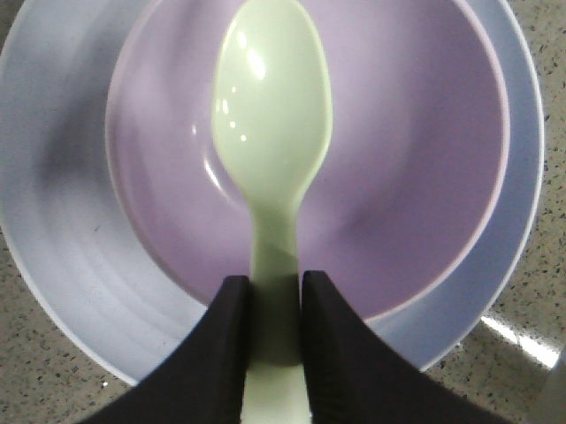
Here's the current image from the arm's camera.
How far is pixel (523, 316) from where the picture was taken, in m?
0.226
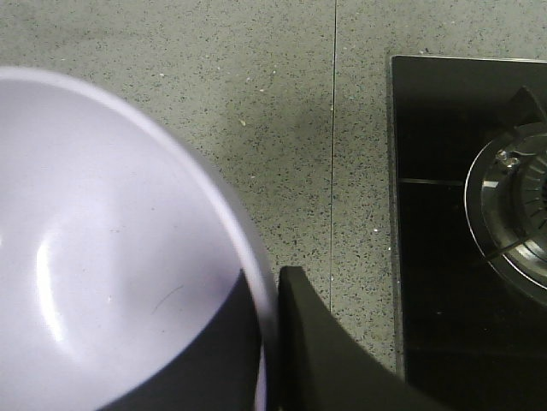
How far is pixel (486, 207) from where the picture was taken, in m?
0.377
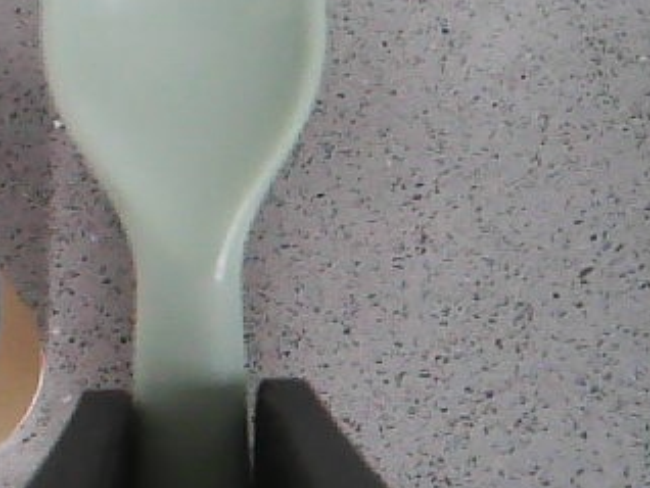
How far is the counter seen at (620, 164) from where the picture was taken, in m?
0.367
